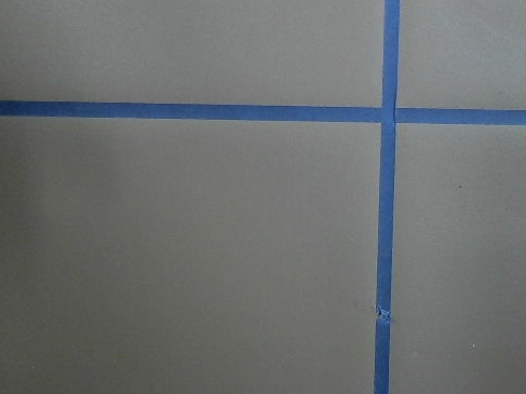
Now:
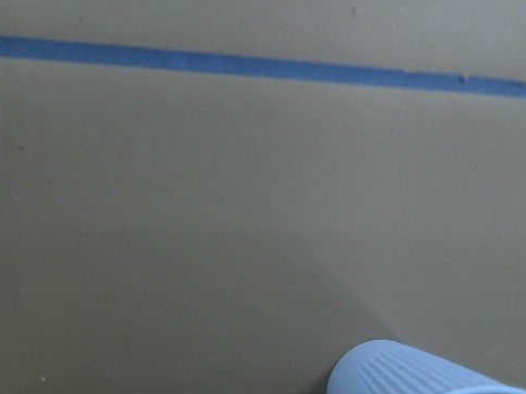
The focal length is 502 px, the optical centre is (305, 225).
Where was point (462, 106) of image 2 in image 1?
out of view
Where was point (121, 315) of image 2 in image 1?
[525, 302]
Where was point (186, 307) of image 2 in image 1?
out of view
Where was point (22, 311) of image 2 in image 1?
[460, 299]
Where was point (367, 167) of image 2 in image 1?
out of view
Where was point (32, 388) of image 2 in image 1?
[466, 351]
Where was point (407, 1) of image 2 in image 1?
out of view
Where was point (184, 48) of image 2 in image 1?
out of view
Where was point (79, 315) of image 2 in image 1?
[497, 302]
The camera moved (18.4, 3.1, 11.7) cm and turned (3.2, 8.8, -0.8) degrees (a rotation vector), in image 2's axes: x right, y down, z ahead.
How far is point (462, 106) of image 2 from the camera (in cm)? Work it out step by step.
Match in image 1: out of view, so can't triangulate
Depth by eye ~ 26.8 cm
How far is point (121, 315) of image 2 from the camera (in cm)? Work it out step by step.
Match in image 1: (525, 302)
Lens distortion: small
Corrected for the turn = (525, 302) rotated by (-3.2, -8.8, 0.8) degrees = (439, 329)
Parallax in x = 439 - 121 = 318 px
Pixels from centre = 439 - 305 = 134 px
Depth = (focal length * move right - pixels from centre * move ahead) / parallax = (502 * 18.4 - 134 * 11.7) / 318 = (9236.8 - 1567.8) / 318 = 7669 / 318 = 24.1 cm
